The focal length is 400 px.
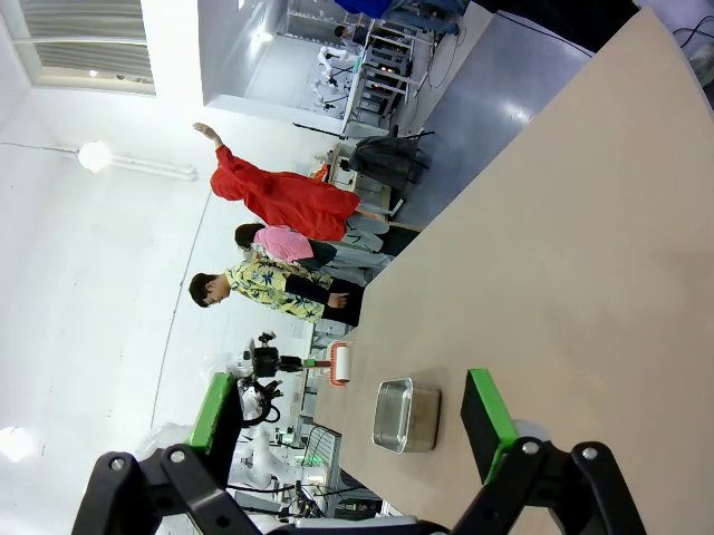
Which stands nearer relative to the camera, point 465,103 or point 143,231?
point 465,103

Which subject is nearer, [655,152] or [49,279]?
[655,152]

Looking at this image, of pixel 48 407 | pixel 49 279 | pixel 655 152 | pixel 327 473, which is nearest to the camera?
pixel 655 152

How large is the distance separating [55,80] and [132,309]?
2.83 m

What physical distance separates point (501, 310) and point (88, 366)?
4737 mm

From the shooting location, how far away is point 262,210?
2.37m

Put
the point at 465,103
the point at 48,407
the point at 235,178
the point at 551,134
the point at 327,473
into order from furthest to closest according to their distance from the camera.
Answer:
the point at 48,407 → the point at 465,103 → the point at 235,178 → the point at 327,473 → the point at 551,134

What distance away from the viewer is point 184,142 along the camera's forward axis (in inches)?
159.35

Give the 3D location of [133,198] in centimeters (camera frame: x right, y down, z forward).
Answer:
(-274.4, -92.2, 435.8)

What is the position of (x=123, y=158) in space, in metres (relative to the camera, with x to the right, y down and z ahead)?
(-2.860, -1.409, 4.214)

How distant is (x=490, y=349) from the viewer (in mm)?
528

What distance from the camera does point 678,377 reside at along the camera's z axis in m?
0.23

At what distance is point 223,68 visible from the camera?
356.7 centimetres

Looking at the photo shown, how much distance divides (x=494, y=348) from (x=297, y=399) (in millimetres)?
4103

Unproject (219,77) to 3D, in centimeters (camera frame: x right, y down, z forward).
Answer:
(-140.2, -199.0, 358.7)

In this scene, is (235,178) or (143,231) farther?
(143,231)

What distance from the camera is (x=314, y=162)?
4279 millimetres

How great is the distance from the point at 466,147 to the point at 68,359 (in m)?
4.63

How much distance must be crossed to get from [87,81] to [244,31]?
71.96 inches

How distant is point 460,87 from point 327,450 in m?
3.00

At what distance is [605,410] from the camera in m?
0.30

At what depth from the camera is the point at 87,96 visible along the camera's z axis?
338.5 centimetres

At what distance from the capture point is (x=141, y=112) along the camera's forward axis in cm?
364.7
